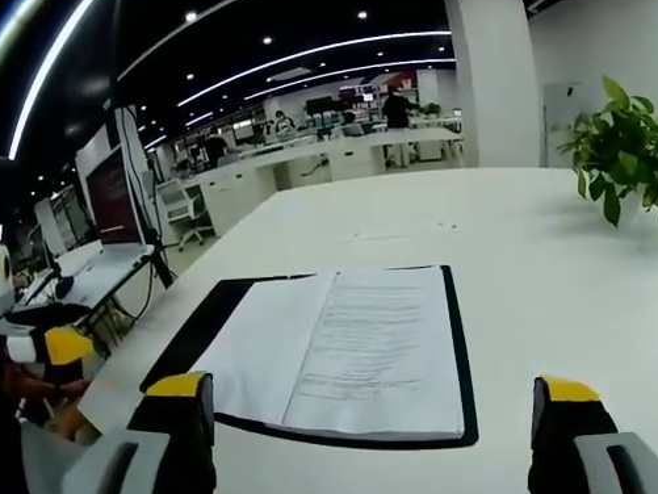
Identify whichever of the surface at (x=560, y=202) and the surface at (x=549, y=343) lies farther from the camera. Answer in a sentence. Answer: The surface at (x=560, y=202) sits farther back.
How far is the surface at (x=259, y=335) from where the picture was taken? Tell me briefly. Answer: Looks like 402 mm.
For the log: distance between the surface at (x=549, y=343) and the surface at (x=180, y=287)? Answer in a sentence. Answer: They're about 761 mm apart.
